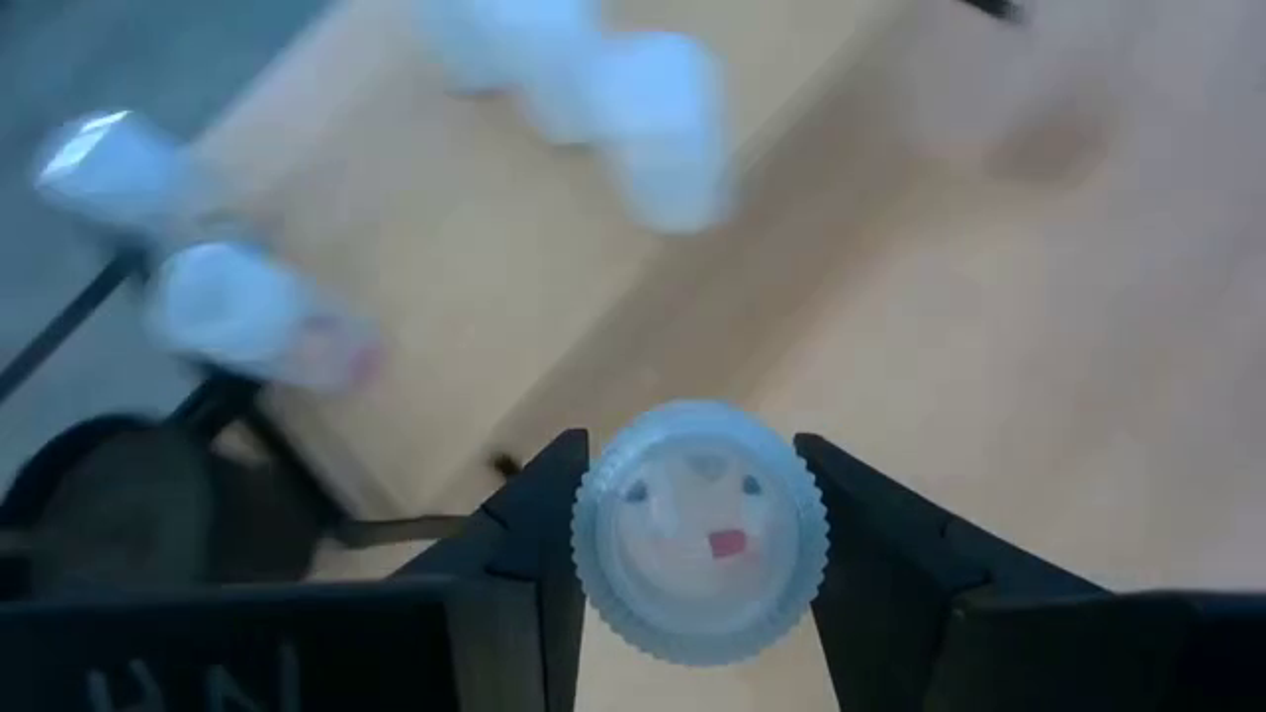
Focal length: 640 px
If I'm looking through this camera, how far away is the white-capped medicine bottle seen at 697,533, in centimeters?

It's 8.5 cm away.

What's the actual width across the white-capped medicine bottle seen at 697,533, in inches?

My estimate is 1.3 in.

